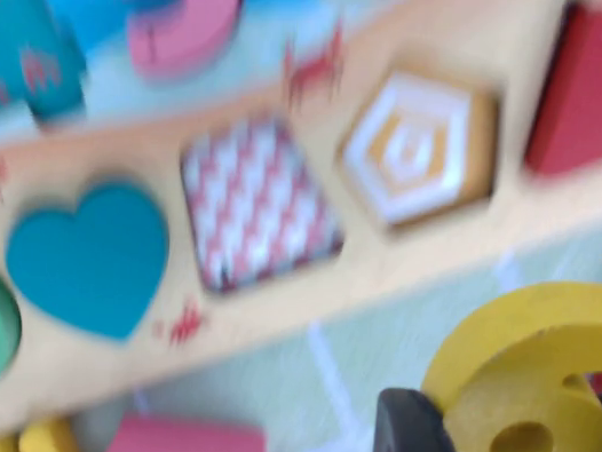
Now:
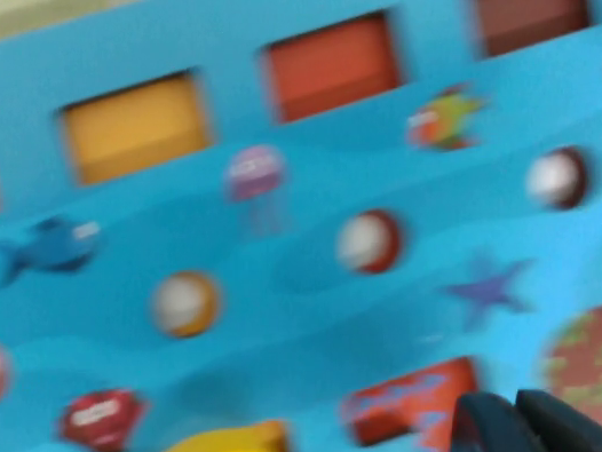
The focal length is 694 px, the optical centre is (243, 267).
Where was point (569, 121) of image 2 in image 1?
out of view
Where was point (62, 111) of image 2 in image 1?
out of view
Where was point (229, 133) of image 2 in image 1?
out of view
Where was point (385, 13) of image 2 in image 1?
out of view
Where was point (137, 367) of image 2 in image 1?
out of view
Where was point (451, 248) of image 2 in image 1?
out of view
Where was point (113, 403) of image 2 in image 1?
out of view
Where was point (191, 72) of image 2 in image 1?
out of view
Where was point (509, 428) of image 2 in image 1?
on the gripper
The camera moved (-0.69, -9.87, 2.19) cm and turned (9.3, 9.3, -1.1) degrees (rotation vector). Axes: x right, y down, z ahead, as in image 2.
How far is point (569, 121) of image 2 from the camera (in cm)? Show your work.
Same point in image 1: out of view, so can't triangulate
Depth ≈ 13.1 cm
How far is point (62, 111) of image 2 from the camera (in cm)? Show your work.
Same point in image 1: out of view, so can't triangulate
Depth ≈ 12.1 cm
